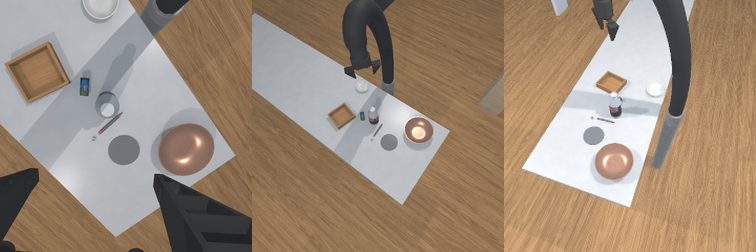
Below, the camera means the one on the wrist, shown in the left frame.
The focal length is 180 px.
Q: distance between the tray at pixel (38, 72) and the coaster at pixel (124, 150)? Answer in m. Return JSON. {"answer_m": 0.346}
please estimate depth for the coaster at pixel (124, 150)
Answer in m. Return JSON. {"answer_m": 0.579}
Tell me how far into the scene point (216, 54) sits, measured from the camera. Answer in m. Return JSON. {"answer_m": 1.308}
